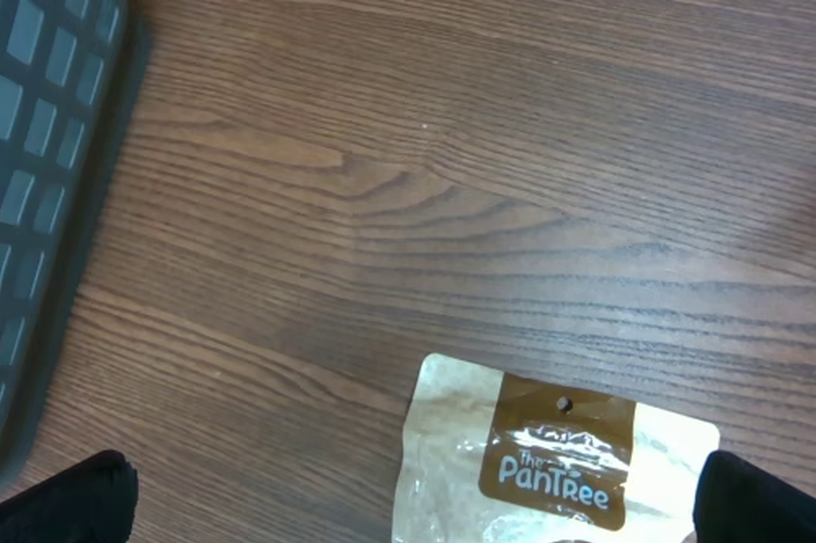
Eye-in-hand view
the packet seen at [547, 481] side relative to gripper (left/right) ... right
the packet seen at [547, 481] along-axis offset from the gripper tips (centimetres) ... 13
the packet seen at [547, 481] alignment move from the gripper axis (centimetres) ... right: 7; down: 13
